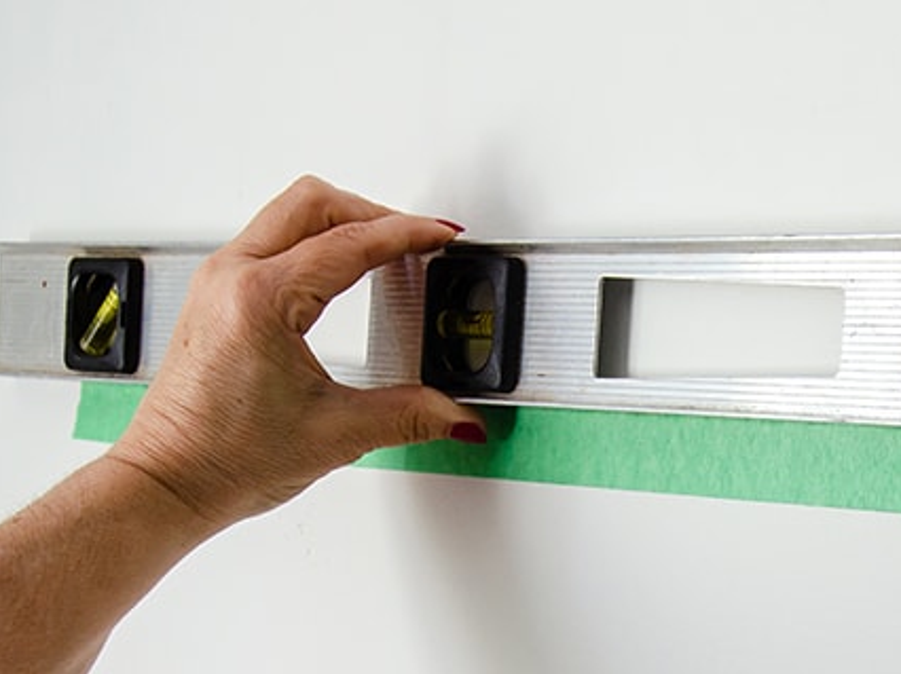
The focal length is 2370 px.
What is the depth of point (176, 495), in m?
0.938
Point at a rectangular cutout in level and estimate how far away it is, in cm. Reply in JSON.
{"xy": [718, 328], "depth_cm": 92.9}
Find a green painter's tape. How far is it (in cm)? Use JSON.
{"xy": [794, 459], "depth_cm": 90.7}
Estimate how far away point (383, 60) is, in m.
1.005
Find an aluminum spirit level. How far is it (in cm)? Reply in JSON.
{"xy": [891, 324], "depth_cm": 87.1}
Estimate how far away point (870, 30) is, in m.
0.891
